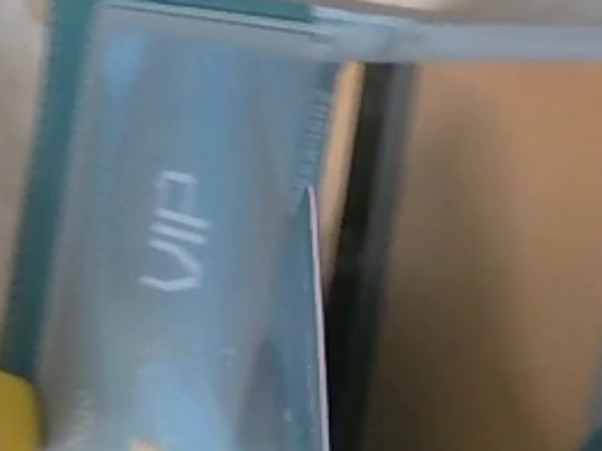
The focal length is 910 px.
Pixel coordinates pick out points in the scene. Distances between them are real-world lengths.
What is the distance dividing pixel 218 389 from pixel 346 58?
0.186 ft

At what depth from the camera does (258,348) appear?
0.145 metres

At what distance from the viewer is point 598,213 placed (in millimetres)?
101

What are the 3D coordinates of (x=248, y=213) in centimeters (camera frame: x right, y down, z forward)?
(-0.8, -0.2, 14.7)

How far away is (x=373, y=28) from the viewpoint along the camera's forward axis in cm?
13.8

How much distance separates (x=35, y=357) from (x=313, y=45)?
84mm

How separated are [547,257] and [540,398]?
0.016 meters

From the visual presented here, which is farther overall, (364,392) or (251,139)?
(251,139)

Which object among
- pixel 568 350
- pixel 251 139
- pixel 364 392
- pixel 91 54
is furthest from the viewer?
pixel 91 54

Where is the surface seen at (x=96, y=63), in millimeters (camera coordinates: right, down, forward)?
(-37, -29, 171)

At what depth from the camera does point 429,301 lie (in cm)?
11.9

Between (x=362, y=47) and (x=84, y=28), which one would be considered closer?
(x=362, y=47)

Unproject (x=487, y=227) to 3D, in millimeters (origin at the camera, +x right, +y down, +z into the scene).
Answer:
(23, 0, 113)

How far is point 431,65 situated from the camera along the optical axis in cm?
12.4

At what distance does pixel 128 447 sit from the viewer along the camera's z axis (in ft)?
0.534

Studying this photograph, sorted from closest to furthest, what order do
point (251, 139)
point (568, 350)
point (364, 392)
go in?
point (568, 350)
point (364, 392)
point (251, 139)

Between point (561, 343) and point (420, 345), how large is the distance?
22mm

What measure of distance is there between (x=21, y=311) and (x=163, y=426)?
4.3cm

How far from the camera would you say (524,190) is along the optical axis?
109mm

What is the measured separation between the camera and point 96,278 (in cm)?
16.8

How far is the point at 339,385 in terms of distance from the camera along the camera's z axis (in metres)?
0.131
